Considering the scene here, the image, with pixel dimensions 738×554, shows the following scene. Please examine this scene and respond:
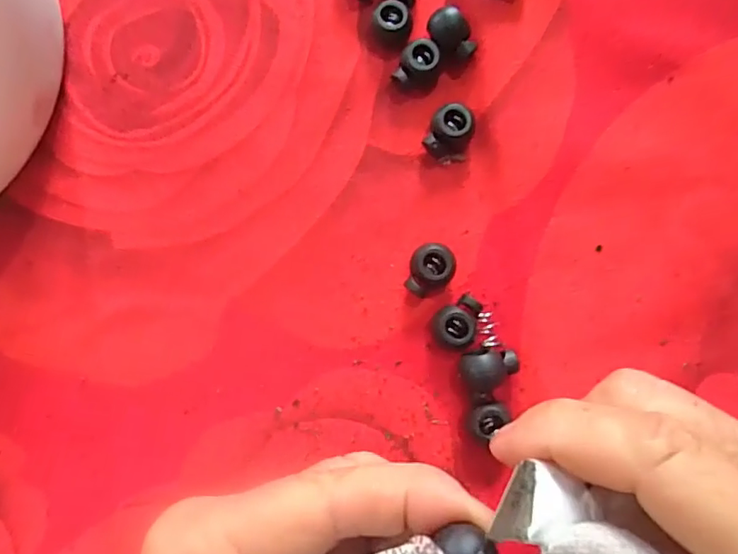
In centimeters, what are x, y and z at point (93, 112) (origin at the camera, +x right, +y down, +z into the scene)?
(-10.1, -6.0, 19.2)

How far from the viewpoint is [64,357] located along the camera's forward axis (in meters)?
0.186

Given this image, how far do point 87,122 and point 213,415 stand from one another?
0.115 m

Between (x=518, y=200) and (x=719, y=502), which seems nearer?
(x=719, y=502)

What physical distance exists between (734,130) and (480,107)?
0.089 metres

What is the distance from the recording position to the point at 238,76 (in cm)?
19.5

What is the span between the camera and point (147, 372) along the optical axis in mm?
187

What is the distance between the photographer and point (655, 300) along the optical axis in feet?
0.603

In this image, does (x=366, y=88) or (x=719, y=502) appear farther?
(x=366, y=88)

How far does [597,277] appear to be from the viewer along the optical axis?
18.5 centimetres

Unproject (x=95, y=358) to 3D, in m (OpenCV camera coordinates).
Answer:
(-0.097, 0.029, 0.187)

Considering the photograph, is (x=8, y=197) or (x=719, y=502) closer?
(x=719, y=502)

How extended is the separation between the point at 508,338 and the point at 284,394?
0.081 m

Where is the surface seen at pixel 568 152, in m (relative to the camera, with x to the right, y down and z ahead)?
(0.070, -0.043, 0.186)

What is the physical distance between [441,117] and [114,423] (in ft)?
0.509

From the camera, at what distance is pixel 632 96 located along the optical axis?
0.619 ft

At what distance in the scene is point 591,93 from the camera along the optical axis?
0.621ft

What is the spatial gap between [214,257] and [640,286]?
14.9 centimetres

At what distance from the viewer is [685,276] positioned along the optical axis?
18.5 centimetres

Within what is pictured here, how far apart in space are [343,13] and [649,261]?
14.2cm

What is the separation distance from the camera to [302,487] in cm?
13.6
